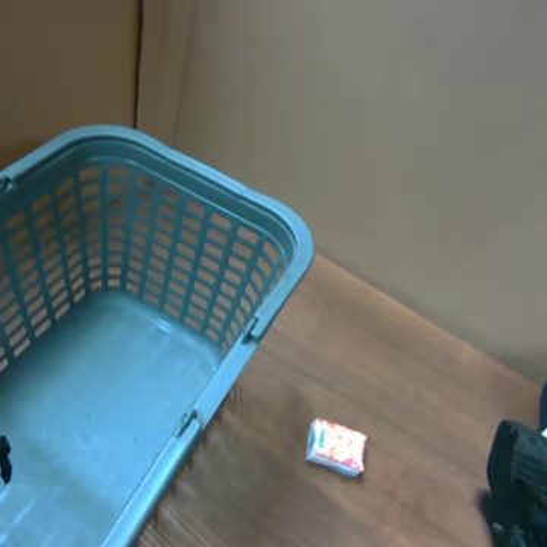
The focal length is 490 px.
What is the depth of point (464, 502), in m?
0.646
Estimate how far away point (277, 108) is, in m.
0.807
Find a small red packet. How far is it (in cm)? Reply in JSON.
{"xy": [336, 442], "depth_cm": 63.3}
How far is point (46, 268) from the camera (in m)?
0.588
